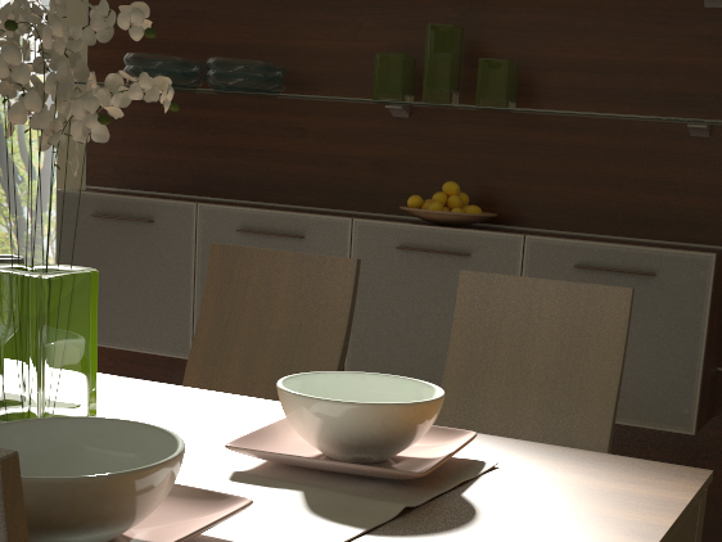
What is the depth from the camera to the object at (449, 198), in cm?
389.5
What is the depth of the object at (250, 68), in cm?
411.1
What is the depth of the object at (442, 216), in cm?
390.5
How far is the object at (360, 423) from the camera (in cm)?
159.7
